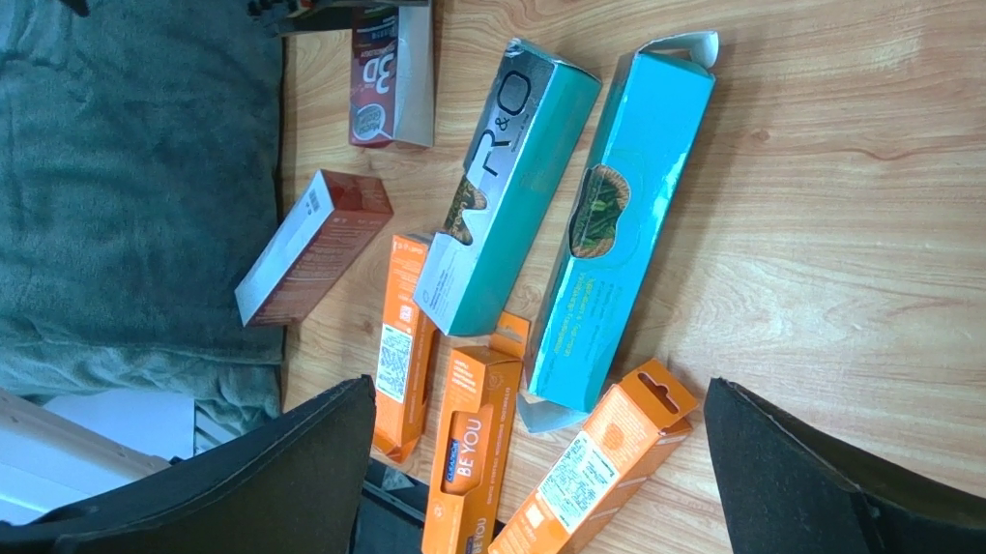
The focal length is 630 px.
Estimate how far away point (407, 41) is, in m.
0.451
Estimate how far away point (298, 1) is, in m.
0.379
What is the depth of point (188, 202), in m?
0.576
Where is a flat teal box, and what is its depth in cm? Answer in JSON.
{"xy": [627, 220], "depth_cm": 31.5}
